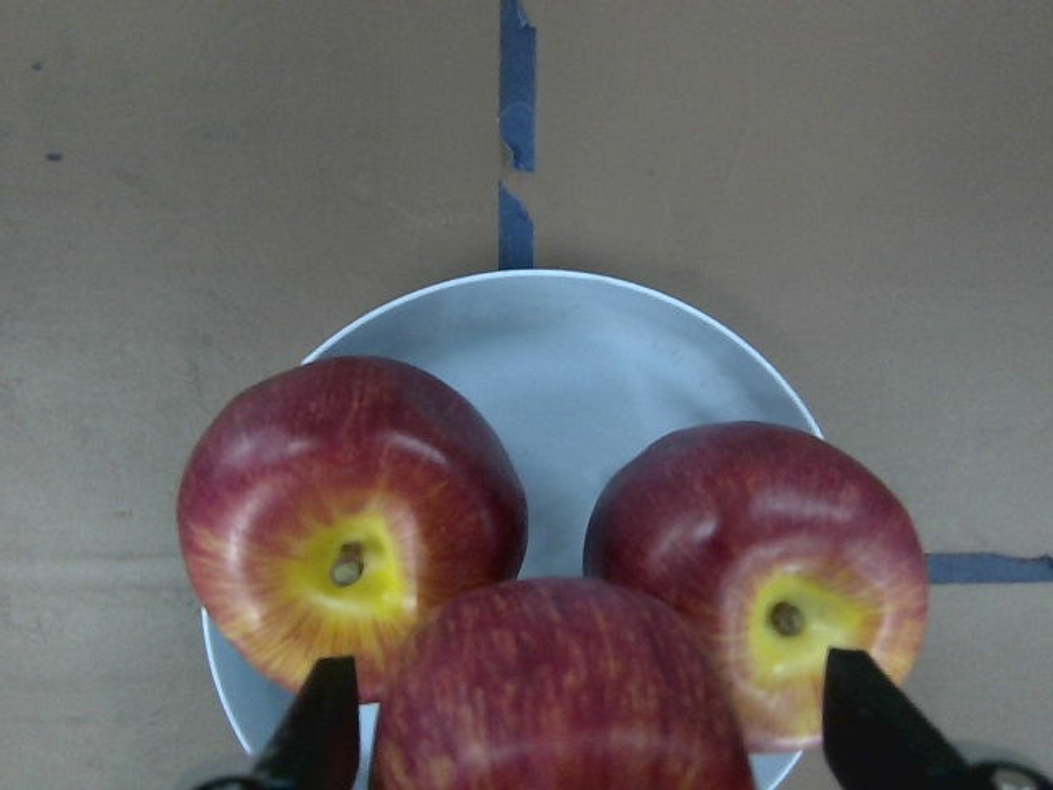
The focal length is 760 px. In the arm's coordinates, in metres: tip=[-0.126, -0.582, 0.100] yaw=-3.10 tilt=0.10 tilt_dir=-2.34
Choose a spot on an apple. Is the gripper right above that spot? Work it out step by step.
Apple: pixel (352, 494)
Going straight down, the gripper lands at: (555, 584)
Offset right in the picture: about -0.047 m
Offset up in the picture: about 0.039 m
Picture right, in the arm's axes = (cos(yaw), sin(yaw)) = (cos(-3.10), sin(-3.10)) = (-0.999, -0.042)
Picture up, in the arm's axes = (-sin(yaw), cos(yaw)) = (0.042, -0.999)
Move = offset right * picture right + offset up * picture up = -0.047 * (-0.999, -0.042) + 0.039 * (0.042, -0.999) = (0.049, -0.037) m
Target = tip + move = (-0.126, -0.582) + (0.049, -0.037) = (-0.077, -0.619) m
Distance to move = sqrt(0.049^2 + (-0.037)^2) = 0.061 m
Lined up (within 0.02 m)? 0.061 >= 0.02, so no
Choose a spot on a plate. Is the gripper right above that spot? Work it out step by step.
Plate: pixel (583, 366)
Going straight down, the gripper lands at: (555, 584)
Offset right in the picture: about 0.009 m
Offset up in the picture: about 0.065 m
Picture right, in the arm's axes = (cos(yaw), sin(yaw)) = (cos(-3.10), sin(-3.10)) = (-0.999, -0.042)
Picture up, in the arm's axes = (-sin(yaw), cos(yaw)) = (0.042, -0.999)
Move = offset right * picture right + offset up * picture up = 0.009 * (-0.999, -0.042) + 0.065 * (0.042, -0.999) = (-0.006, -0.065) m
Target = tip + move = (-0.126, -0.582) + (-0.006, -0.065) = (-0.132, -0.647) m
Distance to move = sqrt((-0.006)^2 + (-0.065)^2) = 0.065 m
Lined up (within 0.02 m)? 0.065 >= 0.02, so no
